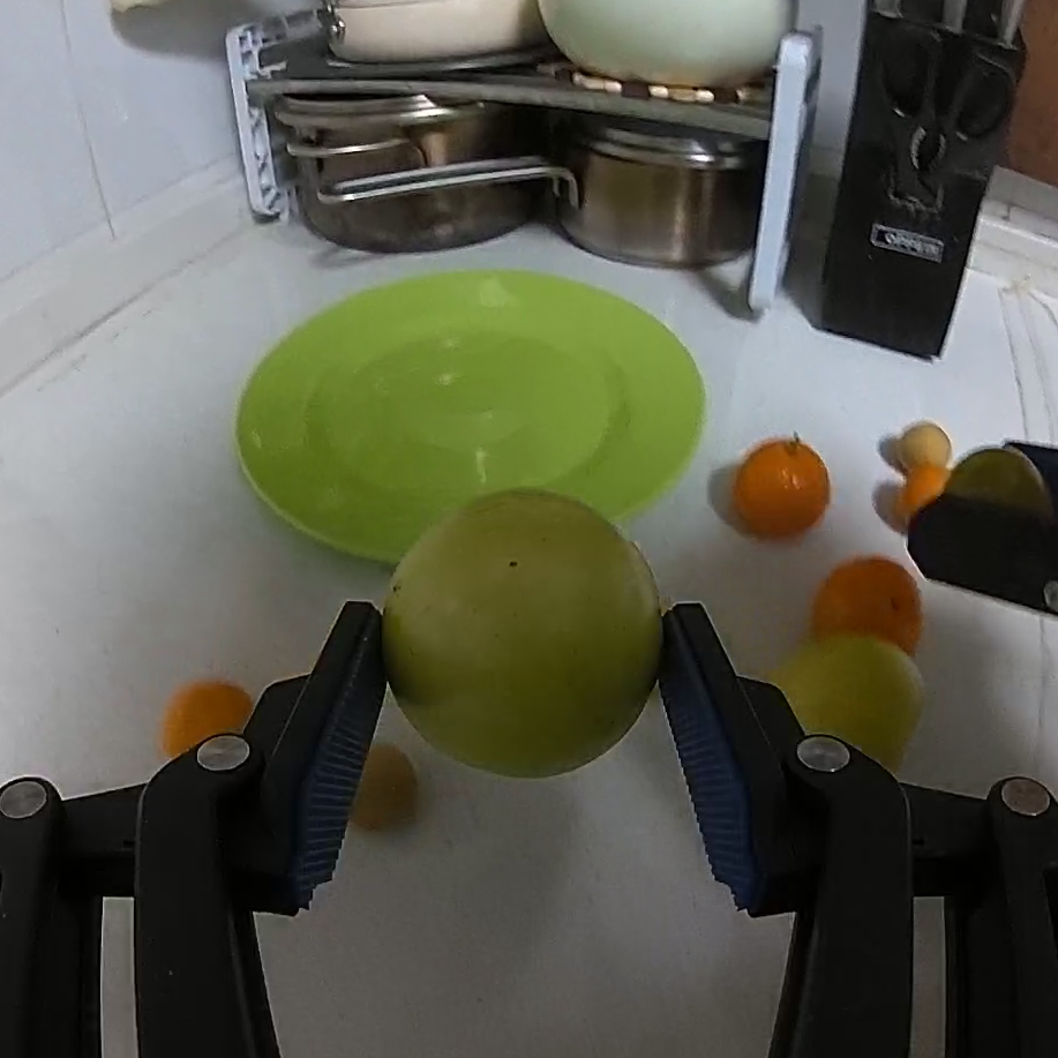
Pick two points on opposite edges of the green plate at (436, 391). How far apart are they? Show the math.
Actual size ≈ 22.2 cm
Opposite edges: (239, 451), (694, 364)
Apparent size = √((694 - 239)² + (451 - 364)²) = 463 px
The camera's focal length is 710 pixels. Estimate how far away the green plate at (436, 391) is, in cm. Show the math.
Depth = focal length · actual size / apparent size = 710 · 22.2 / 463 = 34.0 cm
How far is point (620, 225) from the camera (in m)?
0.455
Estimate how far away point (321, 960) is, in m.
0.158
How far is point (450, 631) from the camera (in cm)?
10.2
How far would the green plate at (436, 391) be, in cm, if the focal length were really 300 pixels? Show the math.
Depth = focal length · actual size / apparent size = 300 · 22.2 / 463 = 14.4 cm
